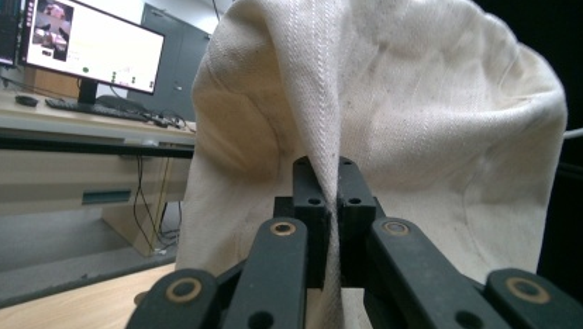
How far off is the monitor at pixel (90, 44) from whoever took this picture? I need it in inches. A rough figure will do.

60

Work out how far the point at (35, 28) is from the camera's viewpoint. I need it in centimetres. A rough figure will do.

135

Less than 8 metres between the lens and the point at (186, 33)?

Yes.

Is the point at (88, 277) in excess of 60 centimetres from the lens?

Yes.

